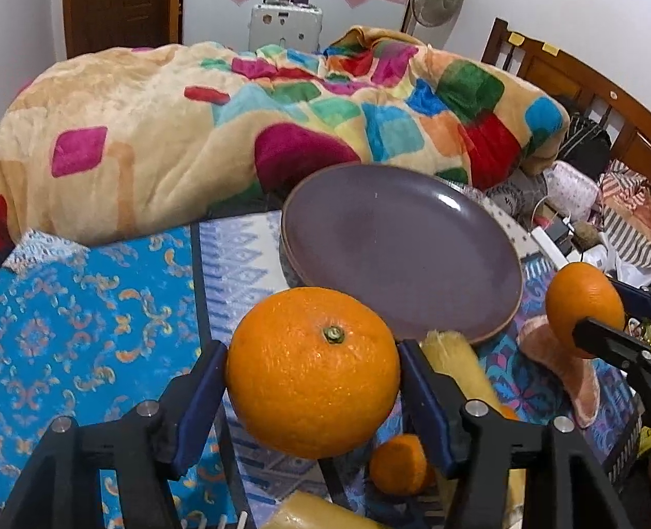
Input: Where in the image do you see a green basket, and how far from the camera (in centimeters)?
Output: I don't see the green basket anywhere in the frame.
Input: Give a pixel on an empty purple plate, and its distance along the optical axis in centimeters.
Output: (395, 246), 24 centimetres
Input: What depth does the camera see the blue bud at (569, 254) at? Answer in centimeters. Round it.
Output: I don't see the blue bud anywhere in the frame.
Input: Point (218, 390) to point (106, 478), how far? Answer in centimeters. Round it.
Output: Approx. 10 centimetres
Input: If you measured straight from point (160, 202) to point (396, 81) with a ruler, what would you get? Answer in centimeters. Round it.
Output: Approx. 66 centimetres
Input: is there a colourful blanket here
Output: Yes
